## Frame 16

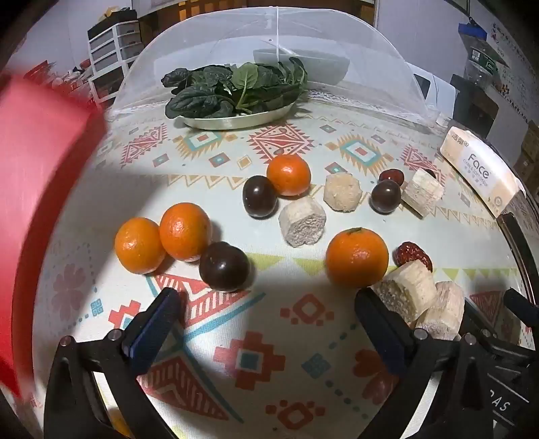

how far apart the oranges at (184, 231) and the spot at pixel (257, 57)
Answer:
0.345m
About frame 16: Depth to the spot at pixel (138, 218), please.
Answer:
0.110m
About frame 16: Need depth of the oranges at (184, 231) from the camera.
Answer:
0.105m
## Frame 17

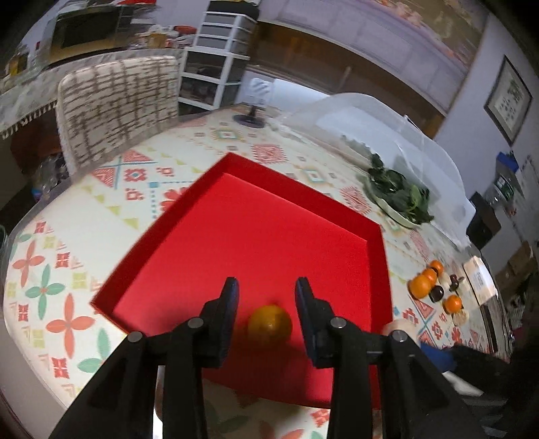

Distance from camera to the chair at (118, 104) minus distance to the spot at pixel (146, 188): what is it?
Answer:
0.118m
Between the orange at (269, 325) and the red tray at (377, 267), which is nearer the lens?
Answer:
the orange
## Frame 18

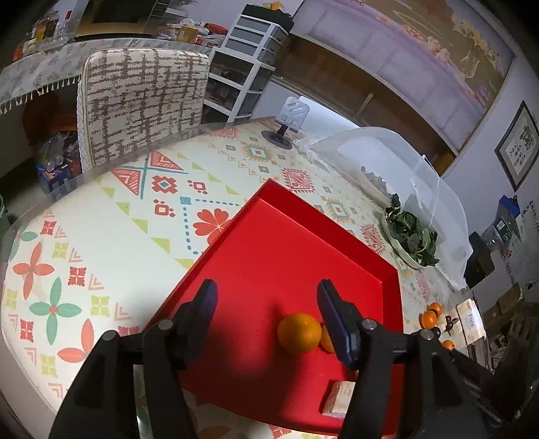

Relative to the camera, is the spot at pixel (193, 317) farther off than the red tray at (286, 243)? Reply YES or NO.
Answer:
NO
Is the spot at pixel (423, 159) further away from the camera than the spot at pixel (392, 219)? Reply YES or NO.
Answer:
YES
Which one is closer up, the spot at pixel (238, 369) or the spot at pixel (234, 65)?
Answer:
the spot at pixel (238, 369)
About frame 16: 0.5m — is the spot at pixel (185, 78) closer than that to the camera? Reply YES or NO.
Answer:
YES
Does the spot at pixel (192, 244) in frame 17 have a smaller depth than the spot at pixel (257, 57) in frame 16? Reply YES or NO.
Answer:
YES
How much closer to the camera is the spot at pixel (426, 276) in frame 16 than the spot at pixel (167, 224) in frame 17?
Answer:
0.087m
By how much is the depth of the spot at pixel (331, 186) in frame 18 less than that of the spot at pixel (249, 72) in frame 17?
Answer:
0.789m
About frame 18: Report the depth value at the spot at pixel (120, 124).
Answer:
0.322m
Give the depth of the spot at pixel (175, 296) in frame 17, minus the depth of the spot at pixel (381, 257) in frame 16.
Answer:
0.052m
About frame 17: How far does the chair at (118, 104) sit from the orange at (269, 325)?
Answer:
0.547m
